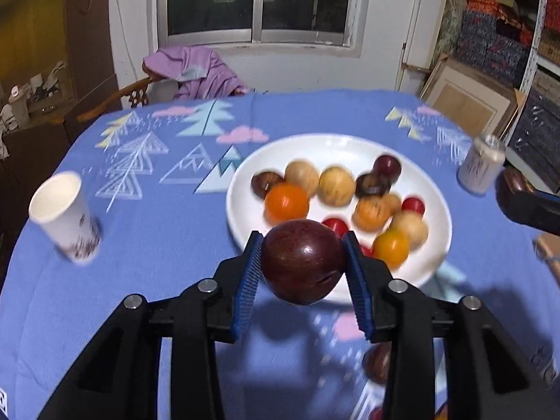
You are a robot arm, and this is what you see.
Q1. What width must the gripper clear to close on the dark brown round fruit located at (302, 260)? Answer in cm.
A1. I'd estimate 3.7 centimeters.

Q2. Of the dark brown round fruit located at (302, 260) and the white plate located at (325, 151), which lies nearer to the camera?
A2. The dark brown round fruit is closer to the camera.

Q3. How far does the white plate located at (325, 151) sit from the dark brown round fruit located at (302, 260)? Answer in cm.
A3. Around 27.9 centimeters, point to point.

